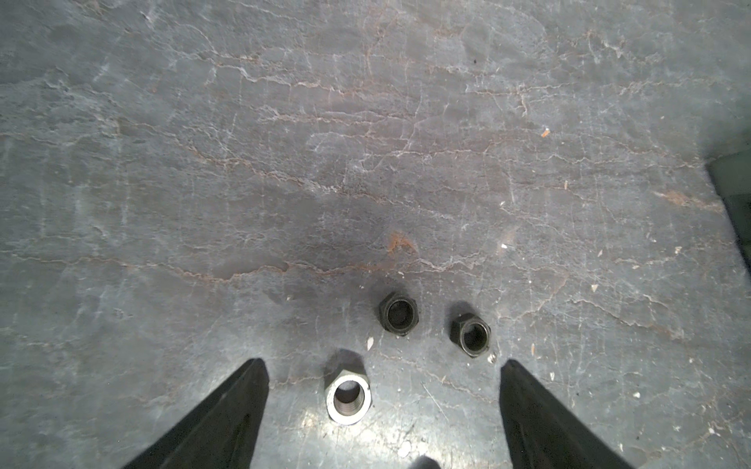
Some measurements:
Up or down in the image: which way must the silver nut at x=348, y=391 move to reach the black hexagonal nut at x=397, y=310?
up

Which sideways move, left or right, lines the gripper up with the black hexagonal nut at x=397, y=310?
right

The gripper should back off from the silver nut at x=348, y=391; which way should it move sideways?
right

